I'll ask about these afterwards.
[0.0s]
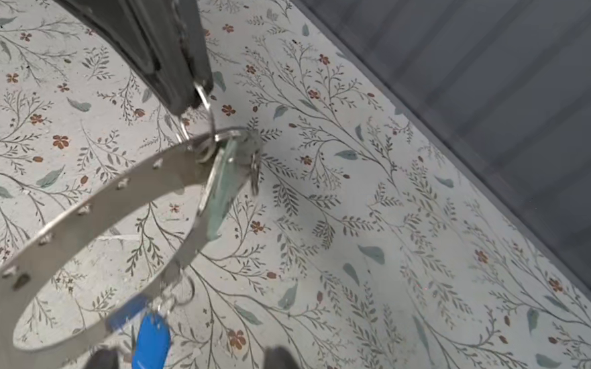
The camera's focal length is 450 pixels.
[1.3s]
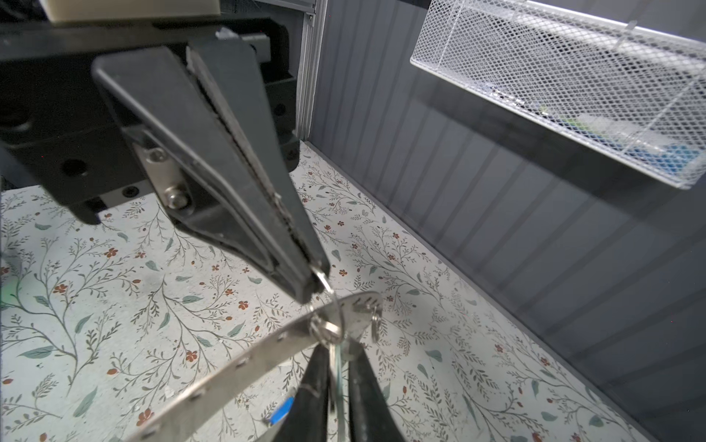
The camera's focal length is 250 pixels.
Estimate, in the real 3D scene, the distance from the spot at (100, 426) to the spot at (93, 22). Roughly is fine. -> Around 41 centimeters, point to point.
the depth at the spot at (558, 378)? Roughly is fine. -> Its depth is about 46 centimeters.
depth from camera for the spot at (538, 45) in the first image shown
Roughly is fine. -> Approximately 58 centimeters.
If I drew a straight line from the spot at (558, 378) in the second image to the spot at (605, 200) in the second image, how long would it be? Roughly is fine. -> My estimate is 31 centimeters.
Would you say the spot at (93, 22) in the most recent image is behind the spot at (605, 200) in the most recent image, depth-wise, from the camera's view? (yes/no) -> no
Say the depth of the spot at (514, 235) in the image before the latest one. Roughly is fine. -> 64 centimeters or so.
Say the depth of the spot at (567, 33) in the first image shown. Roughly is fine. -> Close to 56 centimeters.
